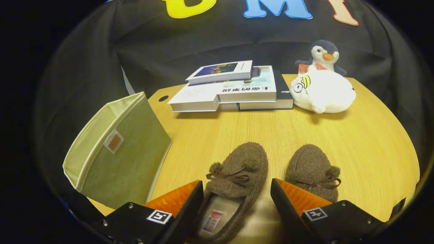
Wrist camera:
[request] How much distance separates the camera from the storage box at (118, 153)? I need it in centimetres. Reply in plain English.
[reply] The storage box at (118, 153) is at a depth of 19.7 centimetres.
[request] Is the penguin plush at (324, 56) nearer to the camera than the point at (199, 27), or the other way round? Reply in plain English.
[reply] Of the two, the point at (199, 27) and the penguin plush at (324, 56), the one nearest the camera is the penguin plush at (324, 56).
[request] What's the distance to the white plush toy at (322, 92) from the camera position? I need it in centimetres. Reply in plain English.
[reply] The depth of the white plush toy at (322, 92) is 26.0 centimetres.
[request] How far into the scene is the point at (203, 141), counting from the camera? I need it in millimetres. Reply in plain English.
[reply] The point at (203, 141) sits 339 millimetres from the camera.
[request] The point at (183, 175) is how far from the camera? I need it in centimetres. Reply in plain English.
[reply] Looking through the camera, the point at (183, 175) is about 27.1 centimetres away.
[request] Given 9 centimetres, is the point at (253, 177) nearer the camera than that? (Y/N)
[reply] N
